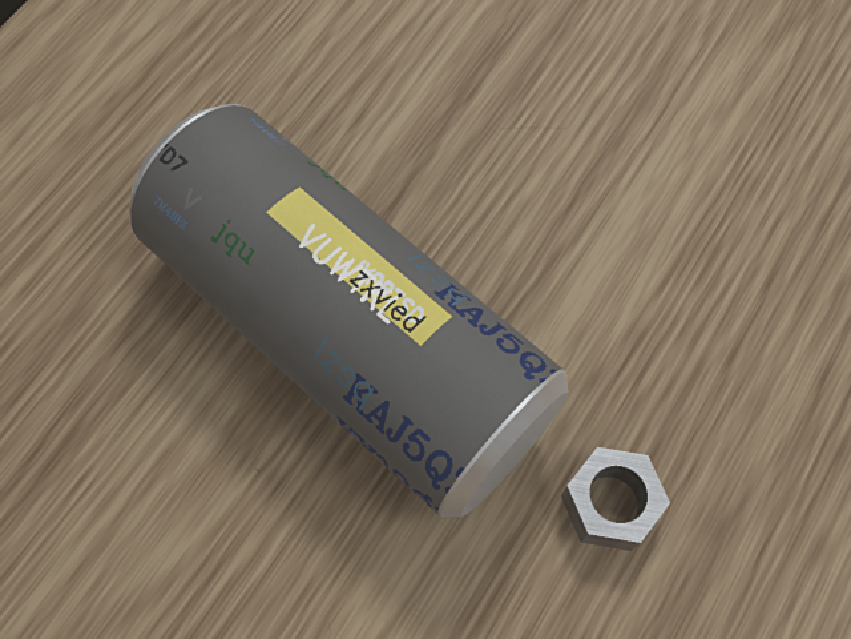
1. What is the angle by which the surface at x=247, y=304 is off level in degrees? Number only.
57
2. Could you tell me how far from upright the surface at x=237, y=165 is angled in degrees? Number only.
84
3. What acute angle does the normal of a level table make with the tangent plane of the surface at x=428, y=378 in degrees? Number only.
75
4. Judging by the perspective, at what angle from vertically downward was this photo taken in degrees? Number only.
23
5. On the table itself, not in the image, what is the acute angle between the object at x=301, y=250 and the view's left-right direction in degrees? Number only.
43
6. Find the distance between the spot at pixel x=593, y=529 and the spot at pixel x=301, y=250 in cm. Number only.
11
